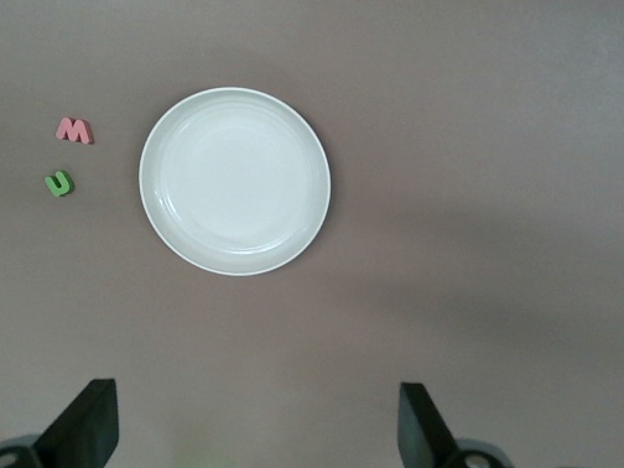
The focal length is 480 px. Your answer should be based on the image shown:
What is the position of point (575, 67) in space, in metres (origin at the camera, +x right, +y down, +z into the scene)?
(0.258, -0.164, 0.472)

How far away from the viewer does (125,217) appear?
53.1cm

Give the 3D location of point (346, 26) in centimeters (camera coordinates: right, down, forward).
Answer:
(3.3, -20.3, 46.2)

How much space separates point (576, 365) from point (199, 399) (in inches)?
18.05

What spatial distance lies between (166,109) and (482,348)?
17.64 inches

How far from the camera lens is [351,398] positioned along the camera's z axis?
1.973 ft

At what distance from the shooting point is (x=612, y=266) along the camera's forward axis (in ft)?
1.764

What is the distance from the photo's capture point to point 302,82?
0.480m

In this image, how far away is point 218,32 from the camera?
1.527ft

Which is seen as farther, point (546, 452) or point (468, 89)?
point (546, 452)

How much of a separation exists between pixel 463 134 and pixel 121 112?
357 mm

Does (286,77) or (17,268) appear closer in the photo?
(286,77)

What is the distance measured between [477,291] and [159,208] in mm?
366

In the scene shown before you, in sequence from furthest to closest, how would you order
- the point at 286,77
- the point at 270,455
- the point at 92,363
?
the point at 270,455
the point at 92,363
the point at 286,77

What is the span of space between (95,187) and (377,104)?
0.317m

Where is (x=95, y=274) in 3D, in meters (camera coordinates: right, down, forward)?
(-0.254, 0.047, 0.554)

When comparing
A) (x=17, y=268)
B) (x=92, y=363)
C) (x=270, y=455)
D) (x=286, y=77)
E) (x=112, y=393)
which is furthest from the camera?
(x=270, y=455)

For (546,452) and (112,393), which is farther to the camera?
(546,452)

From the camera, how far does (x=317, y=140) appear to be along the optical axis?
1.562ft

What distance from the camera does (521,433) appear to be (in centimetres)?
61.2

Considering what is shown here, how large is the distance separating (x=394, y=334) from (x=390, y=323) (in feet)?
0.050

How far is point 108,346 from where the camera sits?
58.6 centimetres

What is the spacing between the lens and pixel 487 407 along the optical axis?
0.601 metres
